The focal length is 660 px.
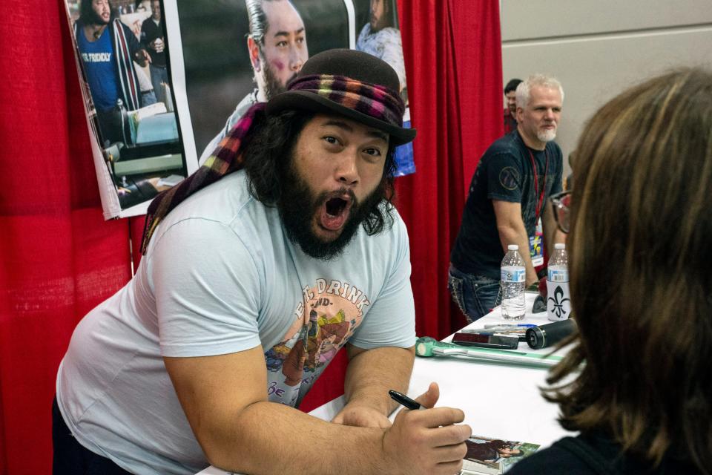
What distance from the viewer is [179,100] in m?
2.13

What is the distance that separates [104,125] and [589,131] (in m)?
1.59

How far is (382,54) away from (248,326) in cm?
212

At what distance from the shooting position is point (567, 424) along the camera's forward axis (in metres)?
0.68

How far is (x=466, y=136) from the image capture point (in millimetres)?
3689

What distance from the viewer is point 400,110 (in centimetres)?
141

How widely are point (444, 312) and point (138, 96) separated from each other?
2222 millimetres

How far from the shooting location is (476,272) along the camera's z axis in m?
3.10

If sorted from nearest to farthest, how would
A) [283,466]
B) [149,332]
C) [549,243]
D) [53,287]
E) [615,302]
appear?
[615,302] → [283,466] → [149,332] → [53,287] → [549,243]

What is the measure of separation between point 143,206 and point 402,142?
3.09 feet

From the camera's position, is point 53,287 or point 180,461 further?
point 53,287

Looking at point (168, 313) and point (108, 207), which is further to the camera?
point (108, 207)

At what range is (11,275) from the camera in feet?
5.90

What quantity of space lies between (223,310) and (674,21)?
384cm

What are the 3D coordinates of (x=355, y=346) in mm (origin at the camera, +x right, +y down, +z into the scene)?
(-1, 260, 1567)

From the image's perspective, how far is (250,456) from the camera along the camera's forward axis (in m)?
1.09

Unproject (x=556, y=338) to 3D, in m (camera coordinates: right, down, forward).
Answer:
(0.52, 0.26, 1.70)

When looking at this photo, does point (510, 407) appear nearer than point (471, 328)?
Yes

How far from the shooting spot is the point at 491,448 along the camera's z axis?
1.14 m

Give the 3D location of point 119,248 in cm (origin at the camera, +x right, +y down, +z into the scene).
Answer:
(-75, 3, 209)

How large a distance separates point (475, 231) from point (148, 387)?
81.6 inches

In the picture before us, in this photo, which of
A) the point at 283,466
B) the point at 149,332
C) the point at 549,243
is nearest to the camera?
the point at 283,466

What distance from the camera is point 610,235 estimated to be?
0.63 m
